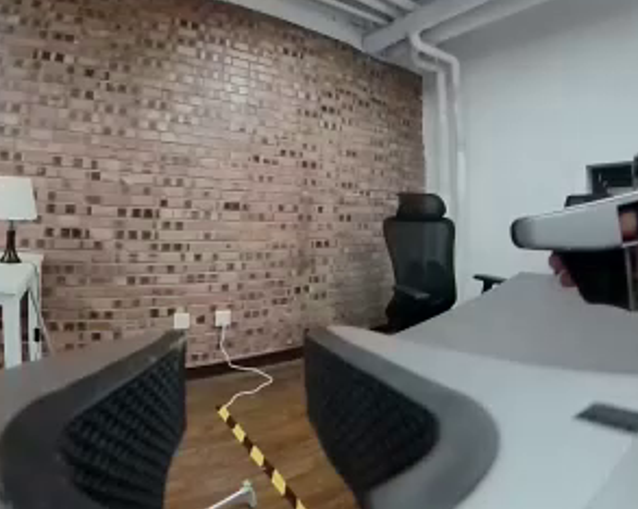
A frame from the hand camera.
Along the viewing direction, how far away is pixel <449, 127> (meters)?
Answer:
2.512
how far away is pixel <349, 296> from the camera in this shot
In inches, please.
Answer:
98.5
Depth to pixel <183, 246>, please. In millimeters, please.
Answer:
1656
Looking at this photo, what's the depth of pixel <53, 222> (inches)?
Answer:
47.4
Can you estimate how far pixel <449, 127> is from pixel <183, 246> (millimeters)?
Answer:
2188
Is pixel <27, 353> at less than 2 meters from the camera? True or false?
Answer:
True.
